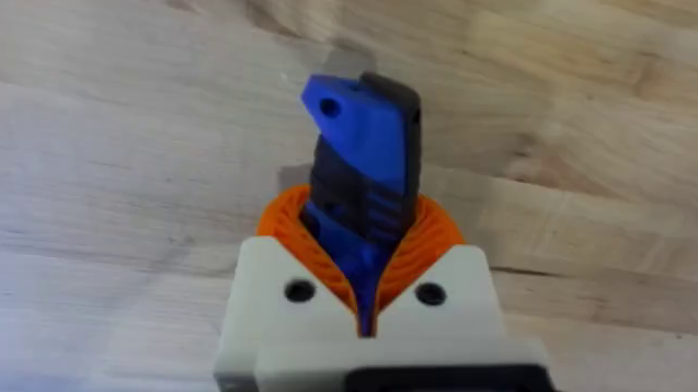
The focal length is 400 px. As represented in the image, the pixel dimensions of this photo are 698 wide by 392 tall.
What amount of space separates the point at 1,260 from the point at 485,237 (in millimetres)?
265

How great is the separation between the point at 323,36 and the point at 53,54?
0.12m

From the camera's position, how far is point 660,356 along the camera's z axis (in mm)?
295

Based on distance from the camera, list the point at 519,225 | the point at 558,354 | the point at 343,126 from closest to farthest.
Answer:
the point at 343,126 → the point at 519,225 → the point at 558,354

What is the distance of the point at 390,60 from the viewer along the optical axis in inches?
7.40

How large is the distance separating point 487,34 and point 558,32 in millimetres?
35

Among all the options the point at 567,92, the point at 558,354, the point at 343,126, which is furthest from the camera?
the point at 558,354

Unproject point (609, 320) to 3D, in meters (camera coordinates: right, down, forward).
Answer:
(0.180, 0.086, 0.275)

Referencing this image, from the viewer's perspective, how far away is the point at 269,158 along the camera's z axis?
0.667ft

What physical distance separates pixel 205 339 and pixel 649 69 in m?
0.29

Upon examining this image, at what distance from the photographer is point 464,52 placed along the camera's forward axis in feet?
0.62

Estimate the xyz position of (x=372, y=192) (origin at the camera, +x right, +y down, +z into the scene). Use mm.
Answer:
(10, -2, 168)

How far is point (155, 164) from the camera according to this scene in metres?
0.20

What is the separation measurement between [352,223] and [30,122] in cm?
15.5

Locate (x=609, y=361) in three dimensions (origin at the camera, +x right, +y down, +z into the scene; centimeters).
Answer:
(19.1, 12.2, 29.2)

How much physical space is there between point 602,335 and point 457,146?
7.38 inches

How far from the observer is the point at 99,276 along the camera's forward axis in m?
0.22

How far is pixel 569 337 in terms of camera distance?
0.913 ft

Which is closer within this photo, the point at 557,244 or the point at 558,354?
the point at 557,244

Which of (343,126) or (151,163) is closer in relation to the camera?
(343,126)

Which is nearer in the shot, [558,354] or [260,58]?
[260,58]

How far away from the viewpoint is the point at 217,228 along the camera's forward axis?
0.22m

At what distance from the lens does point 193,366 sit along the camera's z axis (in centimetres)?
25.7
